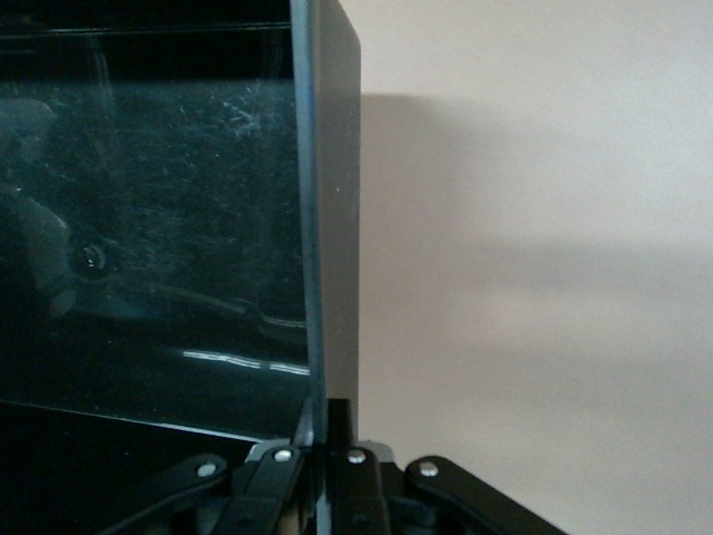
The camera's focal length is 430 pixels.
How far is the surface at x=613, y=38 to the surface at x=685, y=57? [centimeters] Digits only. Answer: 4.2
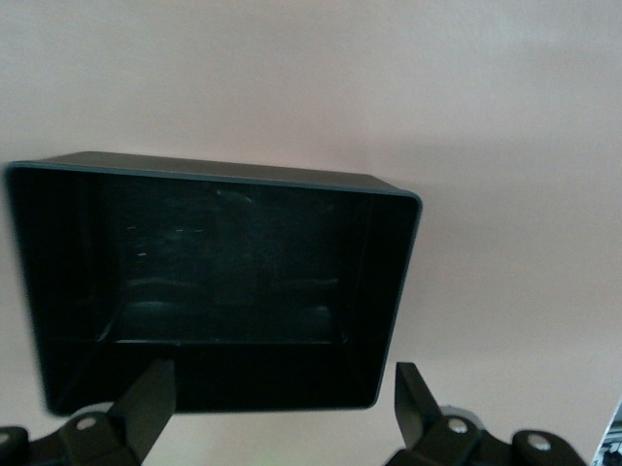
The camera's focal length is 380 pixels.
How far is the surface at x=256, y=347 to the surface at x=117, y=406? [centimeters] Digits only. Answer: 36.7
